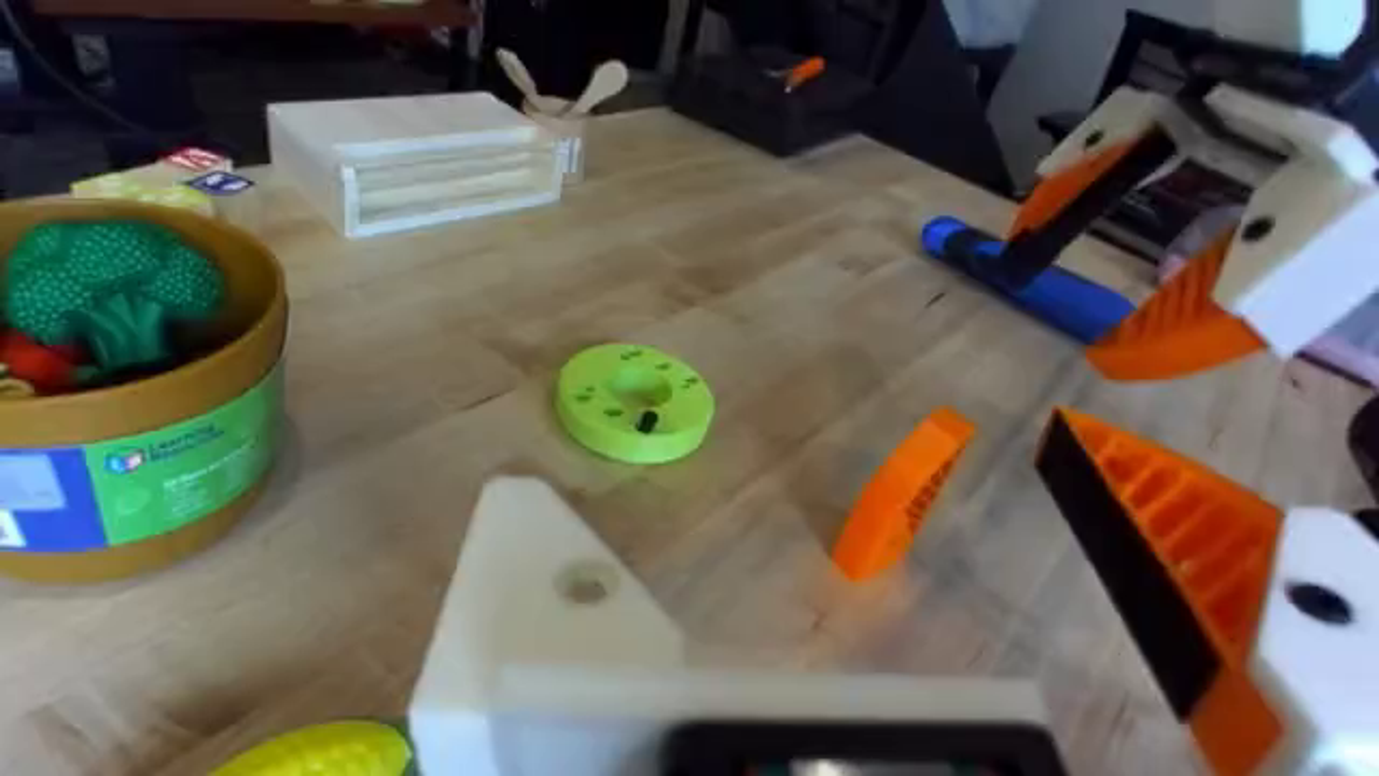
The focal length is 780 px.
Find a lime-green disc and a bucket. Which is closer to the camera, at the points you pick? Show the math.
Lime-green disc: at (632, 402), depth ≈ 46.3 cm
Bucket: at (130, 432), depth ≈ 26.5 cm
Depths: 26.5 < 46.3
Closer: bucket
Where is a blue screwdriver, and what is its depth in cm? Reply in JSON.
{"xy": [1028, 276], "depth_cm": 40.5}
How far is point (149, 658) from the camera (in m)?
0.291
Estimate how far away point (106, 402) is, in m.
0.253
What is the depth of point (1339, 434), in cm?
64.5
